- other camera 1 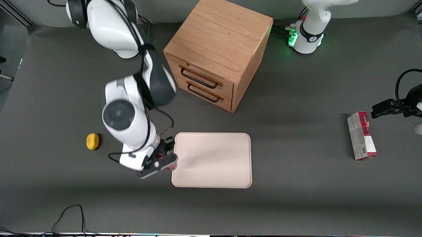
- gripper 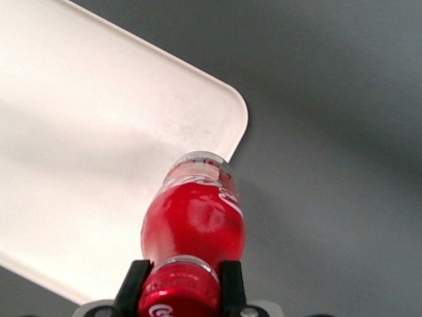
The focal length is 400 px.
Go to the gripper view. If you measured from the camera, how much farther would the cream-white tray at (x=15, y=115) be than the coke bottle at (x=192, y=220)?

9.2 inches

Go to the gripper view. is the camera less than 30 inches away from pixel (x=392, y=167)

yes

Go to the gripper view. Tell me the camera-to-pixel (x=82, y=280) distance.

16.5 inches

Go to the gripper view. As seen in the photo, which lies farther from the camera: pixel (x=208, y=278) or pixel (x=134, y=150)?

pixel (x=134, y=150)

